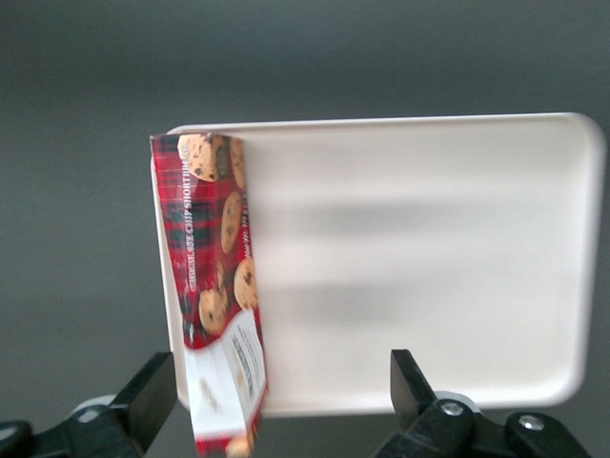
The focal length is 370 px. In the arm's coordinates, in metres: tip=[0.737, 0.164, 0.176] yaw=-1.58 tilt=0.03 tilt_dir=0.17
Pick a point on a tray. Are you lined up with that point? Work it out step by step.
Tray: pixel (429, 259)
Where the gripper would land: (294, 264)
Error right in the picture: about 0.122 m
Error up in the picture: about 0.004 m
Picture right, in the arm's axes = (cos(yaw), sin(yaw)) = (cos(-1.58), sin(-1.58)) = (-0.009, -1.000)
Picture up, in the arm's axes = (-sin(yaw), cos(yaw)) = (1.000, -0.009)
Move = error right * picture right + error up * picture up = 0.122 * (-0.009, -1.000) + 0.004 * (1.000, -0.009) = (0.003, -0.122) m
Target = tip + move = (0.737, 0.164) + (0.003, -0.122) = (0.740, 0.042) m
Distance to move = sqrt(0.003^2 + (-0.122)^2) = 0.122 m
Lined up (within 0.02 m)? 0.122 >= 0.02, so no
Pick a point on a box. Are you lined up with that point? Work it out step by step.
Box: pixel (214, 287)
Where the gripper would land: (294, 264)
Error right in the picture: about -0.053 m
Error up in the picture: about 0.002 m
Picture right, in the arm's axes = (cos(yaw), sin(yaw)) = (cos(-1.58), sin(-1.58)) = (-0.009, -1.000)
Picture up, in the arm's axes = (-sin(yaw), cos(yaw)) = (1.000, -0.009)
Move = error right * picture right + error up * picture up = -0.053 * (-0.009, -1.000) + 0.002 * (1.000, -0.009) = (0.002, 0.053) m
Target = tip + move = (0.737, 0.164) + (0.002, 0.053) = (0.739, 0.217) m
Distance to move = sqrt(0.002^2 + 0.053^2) = 0.053 m
Lined up (within 0.02 m)? 0.053 >= 0.02, so no
